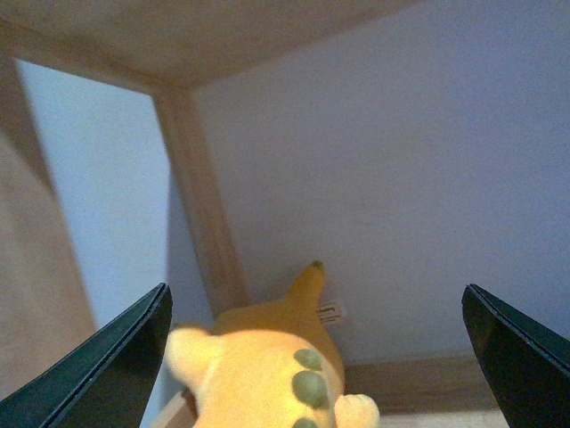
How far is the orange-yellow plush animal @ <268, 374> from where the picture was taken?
approximately 22.5 cm

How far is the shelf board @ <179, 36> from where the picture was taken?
approximately 32.0 cm

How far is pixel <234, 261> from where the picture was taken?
approximately 49.2 cm

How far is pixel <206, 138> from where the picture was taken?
approximately 48.1 cm

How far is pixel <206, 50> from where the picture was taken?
approximately 36.5 cm

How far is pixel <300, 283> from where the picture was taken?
approximately 42.2 cm

